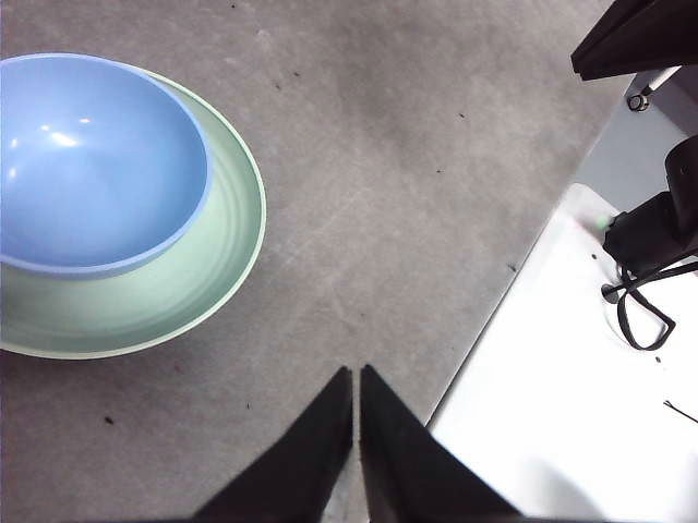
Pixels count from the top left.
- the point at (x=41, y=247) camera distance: 262 millimetres
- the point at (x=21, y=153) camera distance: 267 millimetres
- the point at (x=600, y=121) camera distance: 581 millimetres
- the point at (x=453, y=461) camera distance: 80 millimetres
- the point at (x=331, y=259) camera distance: 364 millimetres
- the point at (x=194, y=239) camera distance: 300 millimetres
